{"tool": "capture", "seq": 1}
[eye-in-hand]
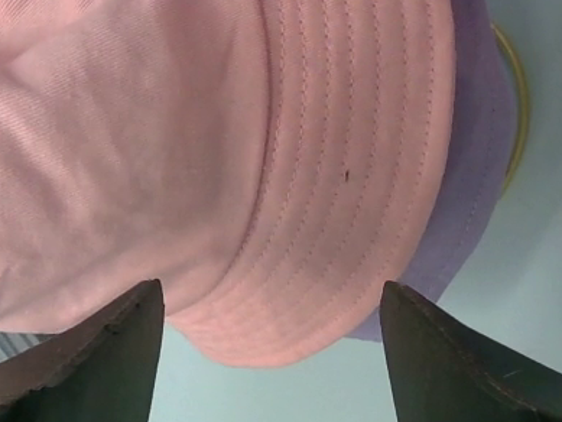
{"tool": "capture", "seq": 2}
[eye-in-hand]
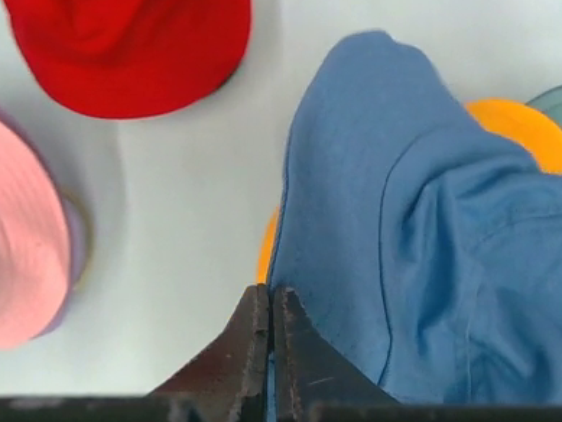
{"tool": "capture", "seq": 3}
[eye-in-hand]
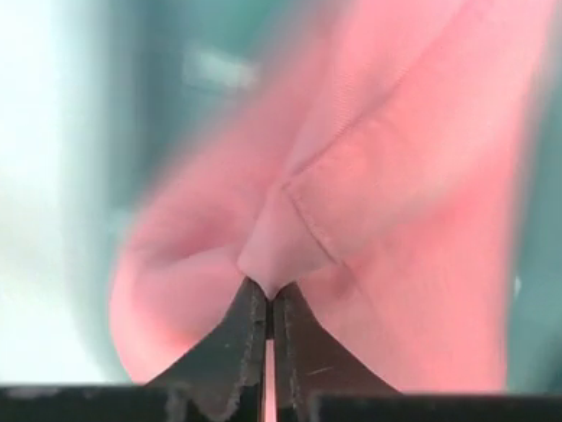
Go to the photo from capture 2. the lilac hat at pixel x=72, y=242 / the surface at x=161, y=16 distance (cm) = 20.6
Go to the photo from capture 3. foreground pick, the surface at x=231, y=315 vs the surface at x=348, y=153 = surface at x=231, y=315
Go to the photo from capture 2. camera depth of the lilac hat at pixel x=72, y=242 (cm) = 49.3
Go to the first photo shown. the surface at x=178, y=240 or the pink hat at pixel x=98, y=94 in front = pink hat at pixel x=98, y=94
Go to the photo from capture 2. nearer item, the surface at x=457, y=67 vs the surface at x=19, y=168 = surface at x=19, y=168
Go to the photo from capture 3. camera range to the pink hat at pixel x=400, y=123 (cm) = 22.4
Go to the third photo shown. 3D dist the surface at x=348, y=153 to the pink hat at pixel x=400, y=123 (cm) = 2.4
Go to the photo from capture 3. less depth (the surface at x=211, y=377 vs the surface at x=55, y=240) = surface at x=211, y=377
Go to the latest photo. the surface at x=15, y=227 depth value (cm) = 43.3
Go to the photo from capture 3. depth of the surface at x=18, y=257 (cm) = 43.9
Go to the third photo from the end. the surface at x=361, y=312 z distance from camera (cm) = 18.7
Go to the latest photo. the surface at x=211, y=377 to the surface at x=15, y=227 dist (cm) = 40.1
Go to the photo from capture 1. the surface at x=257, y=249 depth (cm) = 18.0
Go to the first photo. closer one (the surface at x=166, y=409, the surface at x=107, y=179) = surface at x=107, y=179
